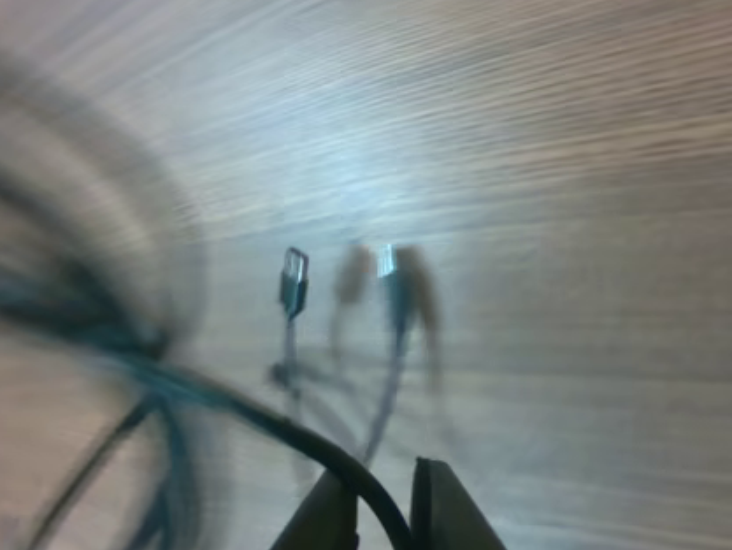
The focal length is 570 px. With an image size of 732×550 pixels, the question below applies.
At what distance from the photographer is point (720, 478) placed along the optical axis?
205 mm

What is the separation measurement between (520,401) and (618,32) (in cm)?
15.2

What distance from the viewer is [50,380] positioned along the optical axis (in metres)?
0.467

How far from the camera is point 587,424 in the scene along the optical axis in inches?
9.07

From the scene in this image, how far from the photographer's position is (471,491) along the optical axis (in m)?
0.265

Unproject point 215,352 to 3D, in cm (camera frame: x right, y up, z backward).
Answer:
(-9.2, -4.7, -35.2)

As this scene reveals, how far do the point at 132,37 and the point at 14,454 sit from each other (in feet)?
1.285

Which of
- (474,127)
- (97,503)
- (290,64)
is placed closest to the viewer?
(474,127)

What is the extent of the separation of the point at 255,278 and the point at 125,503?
0.763 ft

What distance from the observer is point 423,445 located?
276mm

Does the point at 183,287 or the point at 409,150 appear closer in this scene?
the point at 409,150

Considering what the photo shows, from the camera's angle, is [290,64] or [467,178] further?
[290,64]

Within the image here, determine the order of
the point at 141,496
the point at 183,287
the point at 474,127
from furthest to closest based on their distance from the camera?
1. the point at 141,496
2. the point at 183,287
3. the point at 474,127

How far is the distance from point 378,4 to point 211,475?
29.5 centimetres

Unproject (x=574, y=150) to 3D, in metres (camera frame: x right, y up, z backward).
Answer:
(0.082, 0.049, -0.218)

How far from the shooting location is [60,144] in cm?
41.3

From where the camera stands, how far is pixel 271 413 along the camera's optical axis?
0.332m

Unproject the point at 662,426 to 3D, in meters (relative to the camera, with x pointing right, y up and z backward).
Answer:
(0.115, -0.058, -0.214)

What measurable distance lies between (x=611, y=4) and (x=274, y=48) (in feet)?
0.539

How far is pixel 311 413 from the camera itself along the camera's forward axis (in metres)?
0.314

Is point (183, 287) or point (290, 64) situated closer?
point (290, 64)

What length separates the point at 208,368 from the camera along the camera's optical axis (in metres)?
0.357

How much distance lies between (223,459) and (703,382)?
0.906ft
